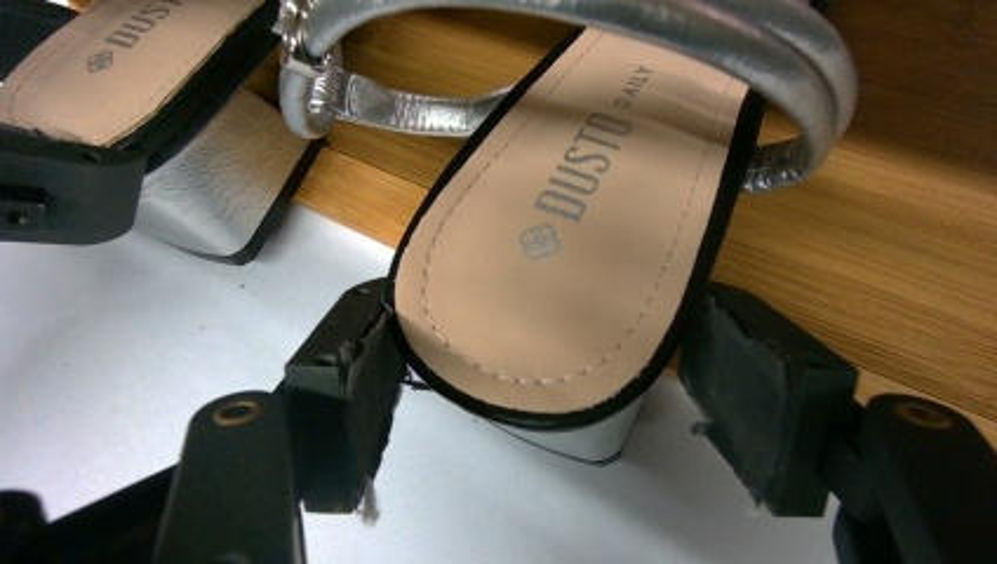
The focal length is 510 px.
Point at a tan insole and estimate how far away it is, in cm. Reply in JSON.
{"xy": [544, 266], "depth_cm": 9.6}
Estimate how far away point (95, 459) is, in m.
0.164
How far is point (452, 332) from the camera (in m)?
0.077
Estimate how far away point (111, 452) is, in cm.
16.3
